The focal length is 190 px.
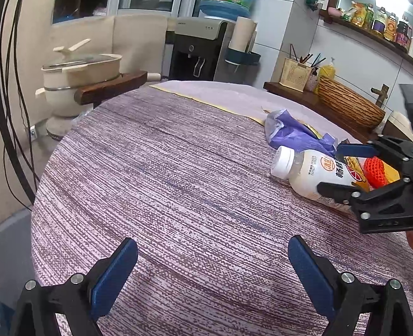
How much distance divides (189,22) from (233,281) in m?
1.023

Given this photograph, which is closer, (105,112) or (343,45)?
(105,112)

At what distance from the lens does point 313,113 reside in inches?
22.15

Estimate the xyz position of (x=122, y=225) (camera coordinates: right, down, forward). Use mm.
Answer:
(-76, 50, 157)

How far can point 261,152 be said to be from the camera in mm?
295

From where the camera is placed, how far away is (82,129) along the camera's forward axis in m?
0.260

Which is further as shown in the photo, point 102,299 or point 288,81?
point 288,81

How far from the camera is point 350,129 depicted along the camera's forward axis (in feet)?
2.042

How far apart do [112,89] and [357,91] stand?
4.128 feet

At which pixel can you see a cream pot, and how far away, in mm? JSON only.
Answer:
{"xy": [83, 70], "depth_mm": 402}

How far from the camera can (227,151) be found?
278mm

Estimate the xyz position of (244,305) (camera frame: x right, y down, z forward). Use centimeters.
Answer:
(2.9, 10.6, 12.0)

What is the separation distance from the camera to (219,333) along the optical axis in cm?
10.0

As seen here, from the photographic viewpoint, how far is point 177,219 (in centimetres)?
17.5

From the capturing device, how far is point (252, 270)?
0.477 ft

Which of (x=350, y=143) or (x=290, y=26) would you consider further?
(x=290, y=26)

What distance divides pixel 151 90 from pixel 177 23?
0.685 metres

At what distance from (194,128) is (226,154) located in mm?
79

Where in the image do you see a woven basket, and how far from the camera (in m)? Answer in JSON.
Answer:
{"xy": [347, 104], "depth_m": 0.632}

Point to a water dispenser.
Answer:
[199,47]
